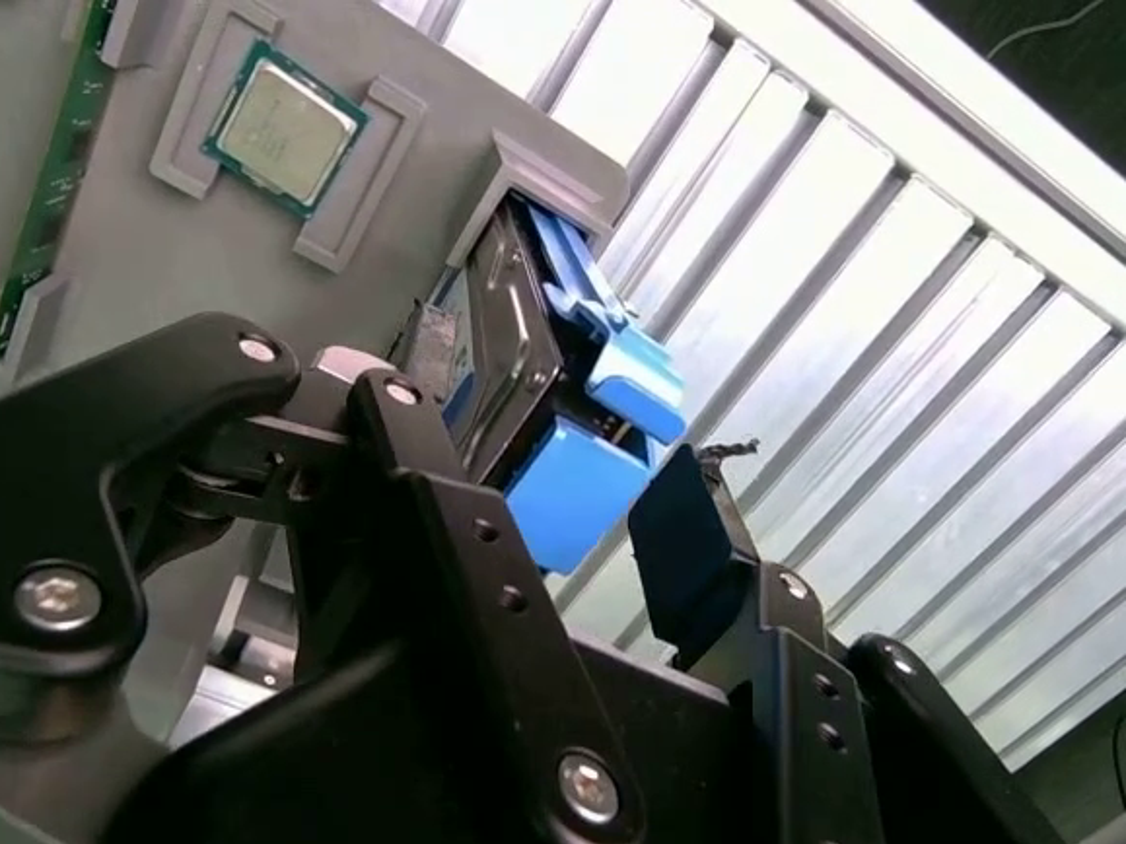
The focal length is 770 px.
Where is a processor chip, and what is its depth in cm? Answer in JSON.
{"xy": [284, 131], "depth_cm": 22.7}
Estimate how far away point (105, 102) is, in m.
0.230
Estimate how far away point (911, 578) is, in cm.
34.9
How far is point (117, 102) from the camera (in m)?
0.232
